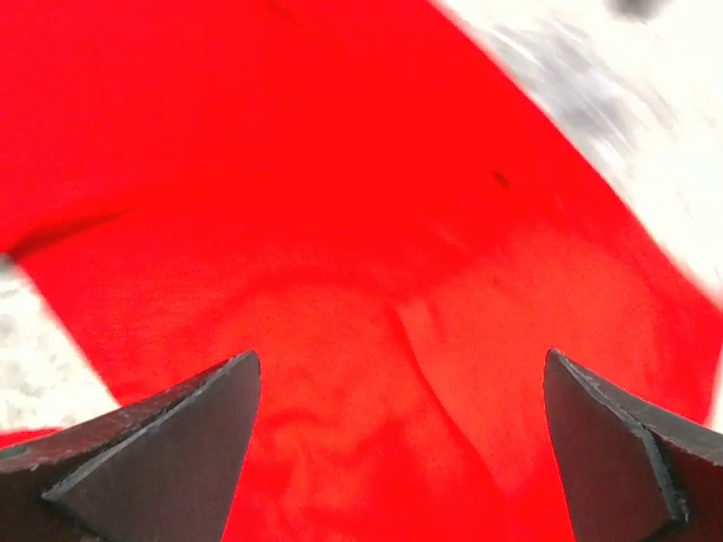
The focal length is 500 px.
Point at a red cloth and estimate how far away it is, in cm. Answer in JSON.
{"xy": [314, 184], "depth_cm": 35.5}
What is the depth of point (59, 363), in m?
0.31
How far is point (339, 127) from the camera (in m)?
0.36
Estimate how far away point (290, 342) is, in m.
0.34
